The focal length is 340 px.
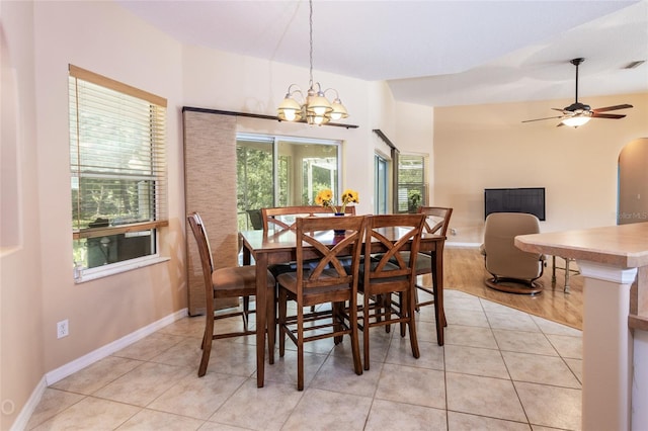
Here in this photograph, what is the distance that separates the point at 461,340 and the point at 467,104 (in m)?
6.09

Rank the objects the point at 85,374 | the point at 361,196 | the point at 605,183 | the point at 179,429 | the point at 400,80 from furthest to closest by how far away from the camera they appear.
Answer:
the point at 605,183 → the point at 400,80 → the point at 361,196 → the point at 85,374 → the point at 179,429

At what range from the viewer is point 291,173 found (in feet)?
14.4

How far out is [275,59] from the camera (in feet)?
12.7

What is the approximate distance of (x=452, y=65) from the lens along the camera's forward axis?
412cm

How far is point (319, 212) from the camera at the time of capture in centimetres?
367

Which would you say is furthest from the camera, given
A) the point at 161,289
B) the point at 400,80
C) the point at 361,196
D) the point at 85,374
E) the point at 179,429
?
the point at 400,80

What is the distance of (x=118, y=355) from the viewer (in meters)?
2.61

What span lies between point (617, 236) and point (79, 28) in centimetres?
333

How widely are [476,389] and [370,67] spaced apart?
3481mm

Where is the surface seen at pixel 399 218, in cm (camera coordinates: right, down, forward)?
(51, 2, 233)

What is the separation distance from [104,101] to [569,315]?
4.63 meters

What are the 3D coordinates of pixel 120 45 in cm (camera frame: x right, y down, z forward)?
(-162, -136, 273)

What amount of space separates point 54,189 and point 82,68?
2.94 ft

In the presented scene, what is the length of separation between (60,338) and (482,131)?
25.6 ft

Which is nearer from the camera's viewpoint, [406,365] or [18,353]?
[18,353]

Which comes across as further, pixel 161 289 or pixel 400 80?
pixel 400 80

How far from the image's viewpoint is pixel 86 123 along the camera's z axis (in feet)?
8.29

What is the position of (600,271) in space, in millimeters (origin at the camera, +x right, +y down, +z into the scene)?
(866, 176, 1071)

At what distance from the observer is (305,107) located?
9.21ft

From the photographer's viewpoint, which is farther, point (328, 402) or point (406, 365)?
point (406, 365)

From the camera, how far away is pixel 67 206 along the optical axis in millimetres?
2344

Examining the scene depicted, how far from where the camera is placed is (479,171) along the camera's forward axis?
24.6 feet
